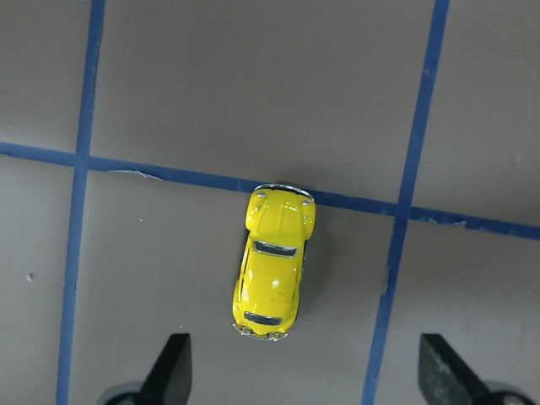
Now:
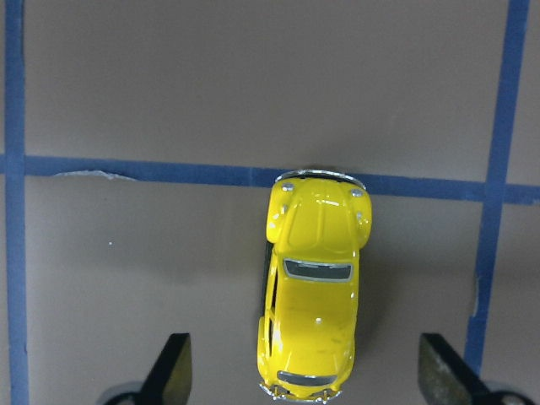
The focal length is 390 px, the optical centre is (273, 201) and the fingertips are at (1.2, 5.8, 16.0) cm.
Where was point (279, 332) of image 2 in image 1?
[246, 285]
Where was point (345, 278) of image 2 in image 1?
[292, 255]
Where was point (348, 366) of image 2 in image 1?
[292, 316]
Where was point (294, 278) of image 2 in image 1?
[259, 253]
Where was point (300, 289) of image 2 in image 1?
[263, 260]
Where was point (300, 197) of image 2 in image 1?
[268, 202]
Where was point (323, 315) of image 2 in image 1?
[276, 278]
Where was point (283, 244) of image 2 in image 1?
[255, 231]
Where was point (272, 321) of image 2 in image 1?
[243, 279]
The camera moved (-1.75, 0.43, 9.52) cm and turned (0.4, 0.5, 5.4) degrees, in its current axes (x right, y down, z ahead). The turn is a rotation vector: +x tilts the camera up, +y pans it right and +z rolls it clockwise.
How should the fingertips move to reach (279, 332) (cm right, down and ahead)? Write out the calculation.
Same point in image 1: (246, 285)
Lens distortion: small
With the camera's turn undone = (246, 285) rotated by (-0.4, -0.5, -5.4) degrees = (251, 290)
Disparity in y = 290 − 332 = -42 px
Pixels from centre = 290 − 201 = 89 px
Depth = (focal length × move down − pixels from centre × move ahead) ÷ disparity = (390 × 0.43 − 89 × 9.52) ÷ (-42) = (167.7 − 847.28) ÷ (-42) = -679.58 ÷ (-42) = 16.2 cm
Right of the camera = (x − centre x) × depth ÷ focal length = (279 − 273) × 16.2 ÷ 390 = 0.2 cm
Down from the camera = (y − centre y) × depth ÷ focal length = (332 − 201) × 16.2 ÷ 390 = 5.4 cm
Offset = (right, down, depth) − fingertips = (0.2, 5.4, 16.2) − (1.2, 5.8, 16.0) = (-1.0, -0.4, 0.2) cm
Would closing now pinch that exact spot? yes
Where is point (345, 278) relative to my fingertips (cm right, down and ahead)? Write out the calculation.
Same point in image 1: (292, 255)
Lens distortion: small
With the camera's turn undone = (292, 255) rotated by (-0.4, -0.5, -5.4) degrees = (294, 256)
Disparity in x = 294 − 345 = -51 px
Pixels from centre = 294 − 273 = 21 px
Depth = (focal length × move right − pixels from centre × move ahead) ÷ disparity = (390 × (-1.75) − 21 × 9.52) ÷ (-51) = (-682.5 − 199.92) ÷ (-51) = -882.42 ÷ (-51) = 17.3 cm
Right of the camera = (x − centre x) × depth ÷ focal length = (345 − 273) × 17.3 ÷ 390 = 3.2 cm
Down from the camera = (y − centre y) × depth ÷ focal length = (278 − 201) × 17.3 ÷ 390 = 3.4 cm
Offset = (right, down, depth) − fingertips = (3.2, 3.4, 17.3) − (1.2, 5.8, 16.0) = (2.0, -2.4, 1.3) cm
Would closing now pinch that exact spot? no
